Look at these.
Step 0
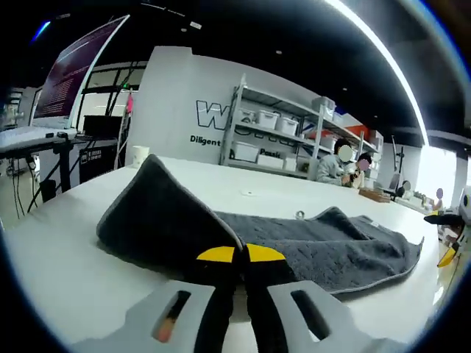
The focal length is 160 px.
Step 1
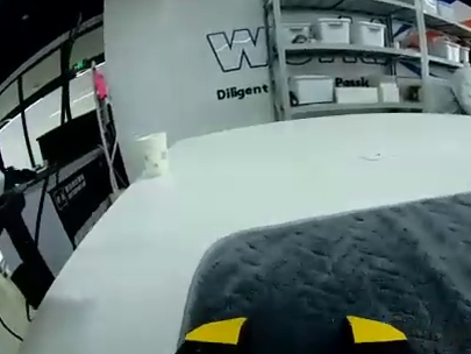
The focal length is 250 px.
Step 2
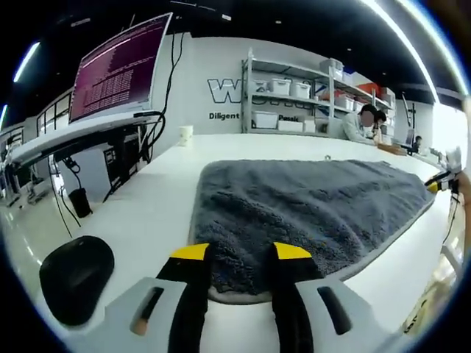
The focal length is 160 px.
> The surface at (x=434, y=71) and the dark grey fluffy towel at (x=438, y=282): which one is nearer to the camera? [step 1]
It's the dark grey fluffy towel at (x=438, y=282).
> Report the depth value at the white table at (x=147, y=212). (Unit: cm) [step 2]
Around 17.4cm.
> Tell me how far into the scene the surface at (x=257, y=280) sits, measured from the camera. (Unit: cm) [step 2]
I'd estimate 9.0cm.
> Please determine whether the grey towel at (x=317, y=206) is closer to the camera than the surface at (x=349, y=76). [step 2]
yes
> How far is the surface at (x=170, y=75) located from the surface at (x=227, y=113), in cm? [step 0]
roughly 124.3cm
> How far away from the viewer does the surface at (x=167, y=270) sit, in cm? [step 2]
About 7.0cm.
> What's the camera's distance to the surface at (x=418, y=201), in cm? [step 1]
About 20.1cm.
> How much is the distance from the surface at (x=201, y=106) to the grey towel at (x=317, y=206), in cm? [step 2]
I get 267.0cm.
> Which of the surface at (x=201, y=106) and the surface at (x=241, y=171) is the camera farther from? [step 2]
The more distant is the surface at (x=201, y=106).
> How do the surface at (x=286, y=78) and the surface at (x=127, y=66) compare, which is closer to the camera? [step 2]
The surface at (x=127, y=66) sits closer.
